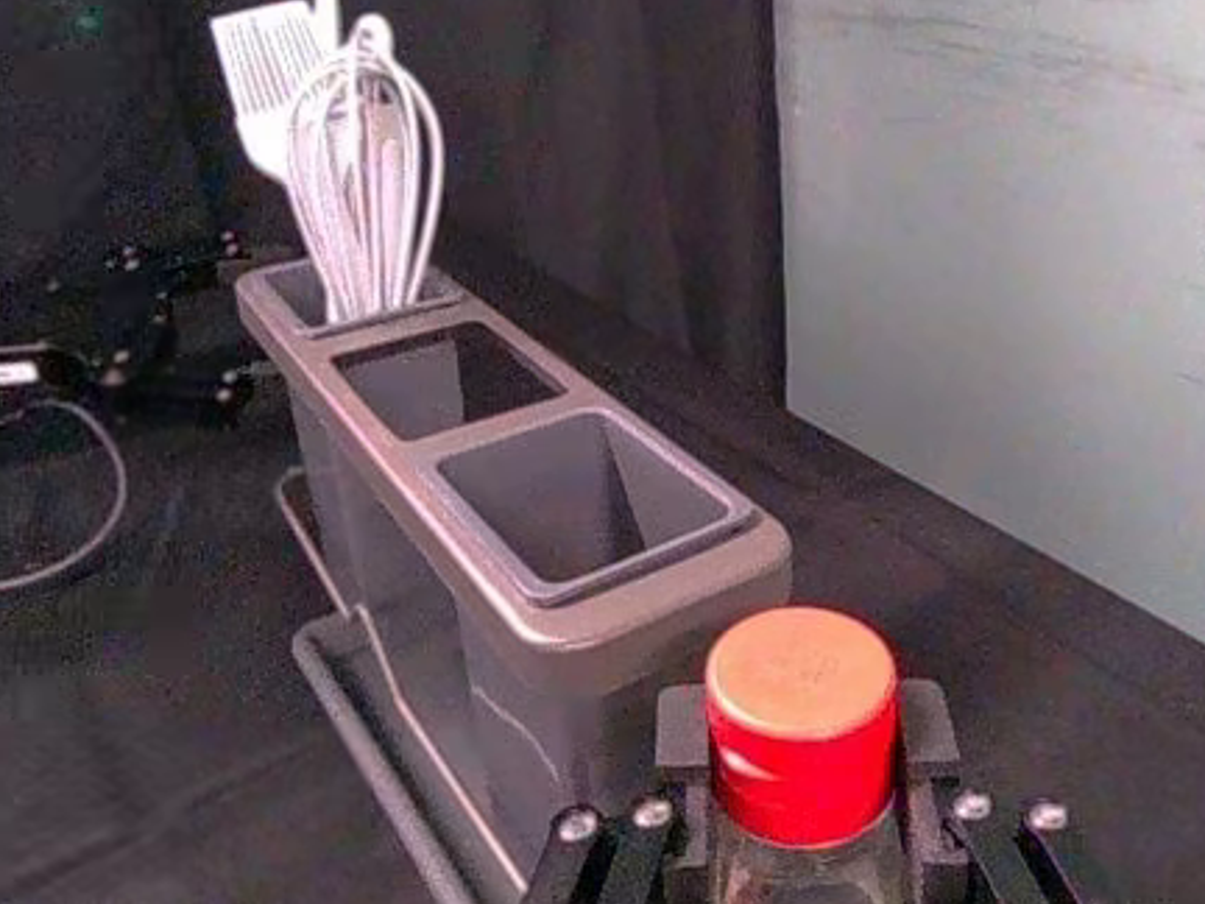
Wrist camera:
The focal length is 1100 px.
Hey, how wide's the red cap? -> 24 millimetres
